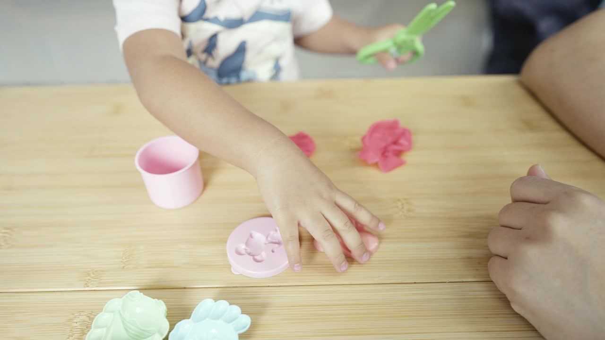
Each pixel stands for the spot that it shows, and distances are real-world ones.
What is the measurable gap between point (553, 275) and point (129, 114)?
2.07ft

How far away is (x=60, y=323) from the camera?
40cm

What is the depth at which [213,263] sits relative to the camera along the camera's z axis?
454mm

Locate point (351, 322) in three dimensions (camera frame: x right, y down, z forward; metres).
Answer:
(0.05, 0.15, 0.40)

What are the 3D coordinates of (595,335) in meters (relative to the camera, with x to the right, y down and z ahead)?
(0.26, 0.15, 0.36)

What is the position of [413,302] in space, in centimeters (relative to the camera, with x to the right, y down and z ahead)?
(11, 13, 42)

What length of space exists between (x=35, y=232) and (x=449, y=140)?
572 mm

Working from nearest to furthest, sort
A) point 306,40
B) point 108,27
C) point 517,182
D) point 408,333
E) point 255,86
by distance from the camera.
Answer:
point 408,333, point 517,182, point 255,86, point 306,40, point 108,27

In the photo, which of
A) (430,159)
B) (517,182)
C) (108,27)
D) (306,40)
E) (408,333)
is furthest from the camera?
(108,27)

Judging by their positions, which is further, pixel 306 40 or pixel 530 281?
pixel 306 40

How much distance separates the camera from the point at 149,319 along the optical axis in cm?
39

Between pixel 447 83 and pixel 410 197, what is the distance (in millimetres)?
316

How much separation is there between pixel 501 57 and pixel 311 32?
632mm

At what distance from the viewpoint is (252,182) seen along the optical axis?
560mm

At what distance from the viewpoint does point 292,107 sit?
69cm

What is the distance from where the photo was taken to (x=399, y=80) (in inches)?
30.3

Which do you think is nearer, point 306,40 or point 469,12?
point 306,40

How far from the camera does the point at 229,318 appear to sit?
1.26ft

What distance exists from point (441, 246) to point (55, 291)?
422mm

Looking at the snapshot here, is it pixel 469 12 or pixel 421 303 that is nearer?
pixel 421 303

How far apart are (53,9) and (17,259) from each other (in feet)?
3.40

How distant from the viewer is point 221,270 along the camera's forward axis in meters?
0.45

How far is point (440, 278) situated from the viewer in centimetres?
44
